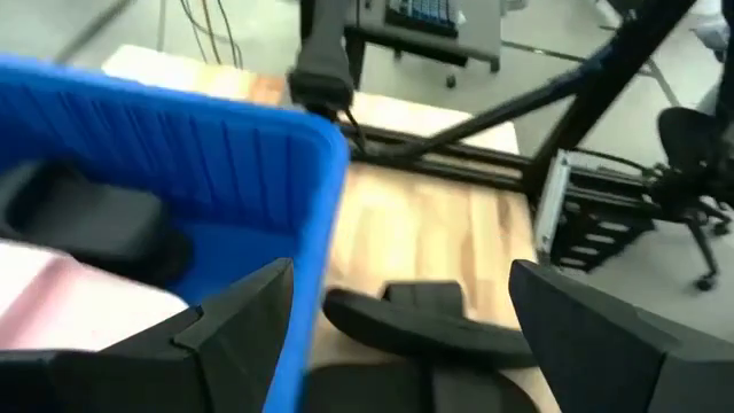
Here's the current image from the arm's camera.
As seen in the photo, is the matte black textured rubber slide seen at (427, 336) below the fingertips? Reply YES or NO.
YES
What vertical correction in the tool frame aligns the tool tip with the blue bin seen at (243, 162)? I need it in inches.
1.3 down
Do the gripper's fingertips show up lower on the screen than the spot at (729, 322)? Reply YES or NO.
NO
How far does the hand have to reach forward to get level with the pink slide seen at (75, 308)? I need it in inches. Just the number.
7.5
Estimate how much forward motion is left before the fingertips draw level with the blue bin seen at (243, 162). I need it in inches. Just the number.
11.6
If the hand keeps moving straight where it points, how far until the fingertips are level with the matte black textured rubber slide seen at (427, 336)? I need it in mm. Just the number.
200
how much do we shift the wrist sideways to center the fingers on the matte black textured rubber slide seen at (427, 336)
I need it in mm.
44 right
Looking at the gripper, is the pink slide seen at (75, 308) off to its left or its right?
left
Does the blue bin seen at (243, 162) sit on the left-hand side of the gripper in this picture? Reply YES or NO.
YES
